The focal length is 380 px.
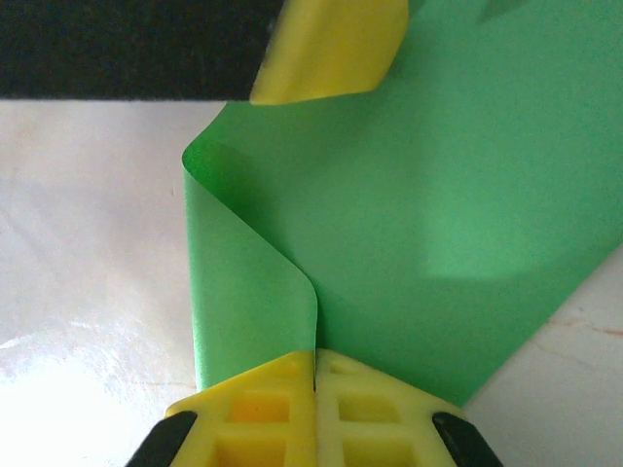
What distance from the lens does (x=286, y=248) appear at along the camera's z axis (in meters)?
0.10

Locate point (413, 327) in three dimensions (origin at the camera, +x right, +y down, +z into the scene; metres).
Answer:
(0.023, 0.021, 0.085)

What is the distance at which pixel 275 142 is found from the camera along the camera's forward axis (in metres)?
0.11

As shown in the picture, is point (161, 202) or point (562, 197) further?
point (161, 202)

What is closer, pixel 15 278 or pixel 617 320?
pixel 617 320

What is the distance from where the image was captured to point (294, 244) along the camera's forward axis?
0.10 meters

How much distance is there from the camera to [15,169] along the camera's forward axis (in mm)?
198

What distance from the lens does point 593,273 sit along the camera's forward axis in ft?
0.22

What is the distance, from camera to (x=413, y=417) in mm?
62

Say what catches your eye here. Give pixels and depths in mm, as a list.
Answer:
- paper [438, 195]: 83 mm

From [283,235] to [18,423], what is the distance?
0.19 m

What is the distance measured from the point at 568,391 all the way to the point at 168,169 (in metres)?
0.12

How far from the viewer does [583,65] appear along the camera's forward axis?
0.07 metres

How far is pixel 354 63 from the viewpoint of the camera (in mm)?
67

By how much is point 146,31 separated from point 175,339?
10.4 centimetres

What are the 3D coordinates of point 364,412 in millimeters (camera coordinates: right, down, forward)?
(10, 34, 73)

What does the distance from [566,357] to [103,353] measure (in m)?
0.15

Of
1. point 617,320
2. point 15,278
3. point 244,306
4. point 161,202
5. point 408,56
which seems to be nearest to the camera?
point 617,320
